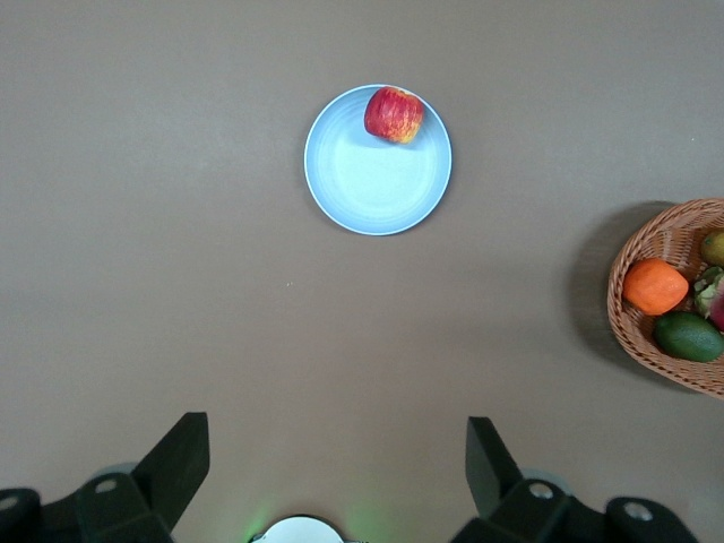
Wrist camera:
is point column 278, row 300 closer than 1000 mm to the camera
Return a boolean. true
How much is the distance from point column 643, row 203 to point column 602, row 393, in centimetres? Somewhere around 29.2 cm.
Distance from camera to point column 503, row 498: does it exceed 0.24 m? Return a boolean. false
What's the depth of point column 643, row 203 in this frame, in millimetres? Its depth is about 619 mm.
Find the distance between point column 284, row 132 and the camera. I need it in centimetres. About 61.0 cm from the camera.
